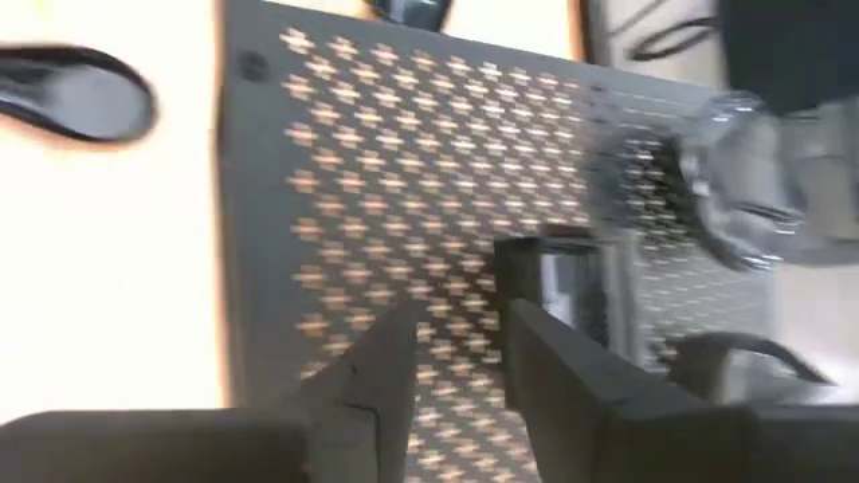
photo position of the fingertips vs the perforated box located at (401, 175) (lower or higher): lower
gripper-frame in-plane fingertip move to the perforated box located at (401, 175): 1.9cm left, then 2.3cm up
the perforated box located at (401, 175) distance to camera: 15.9cm
